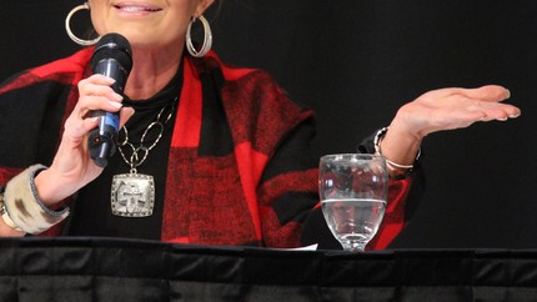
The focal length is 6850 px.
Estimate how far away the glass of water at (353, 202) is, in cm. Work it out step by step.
Endpoints: (353, 153), (353, 251)
True size ≈ 10.6 cm
Apparent size = 251 - 153 = 98 px
Distance from the camera = focal length * true size / apparent size = 6850 * 10.6 / 98 = 740.9 cm
